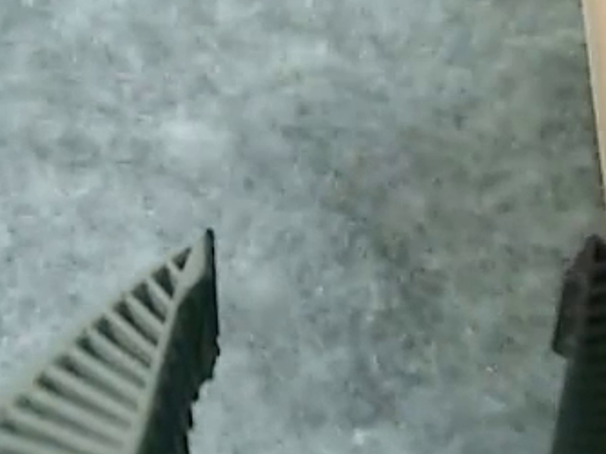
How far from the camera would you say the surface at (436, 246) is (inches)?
6.5 inches
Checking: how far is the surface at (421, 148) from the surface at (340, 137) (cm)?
1.7 centimeters
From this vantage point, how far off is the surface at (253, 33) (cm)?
16.6 centimeters
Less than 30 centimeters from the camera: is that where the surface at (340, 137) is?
Yes
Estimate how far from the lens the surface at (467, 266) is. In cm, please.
16.5 centimeters
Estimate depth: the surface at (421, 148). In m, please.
0.165 meters
